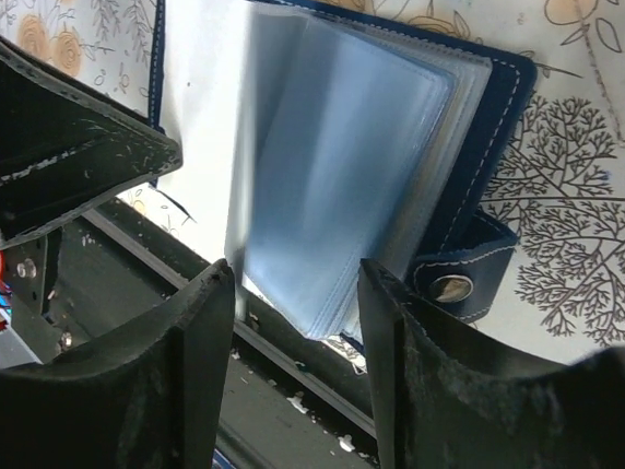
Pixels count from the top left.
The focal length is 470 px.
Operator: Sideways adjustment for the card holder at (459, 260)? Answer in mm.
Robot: 44 to the right
